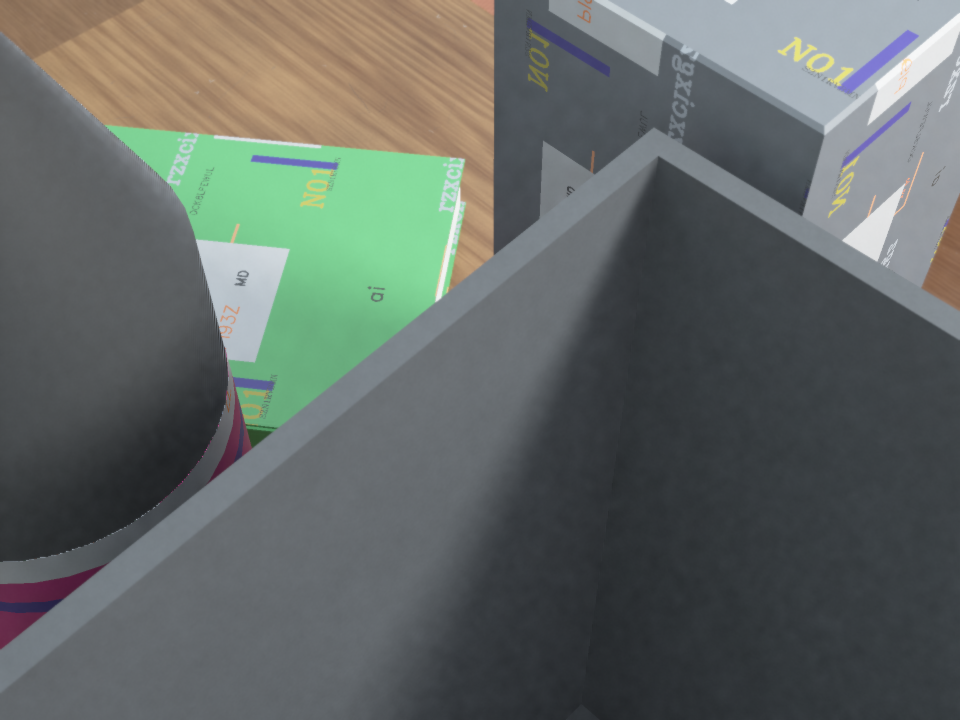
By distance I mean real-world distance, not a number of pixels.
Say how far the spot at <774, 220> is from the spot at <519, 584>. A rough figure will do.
approximately 4 inches

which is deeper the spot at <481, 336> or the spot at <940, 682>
the spot at <940, 682>

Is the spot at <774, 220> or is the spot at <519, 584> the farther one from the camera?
the spot at <519, 584>

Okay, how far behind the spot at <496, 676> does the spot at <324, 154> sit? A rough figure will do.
approximately 7 inches

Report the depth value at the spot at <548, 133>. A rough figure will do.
approximately 10 inches

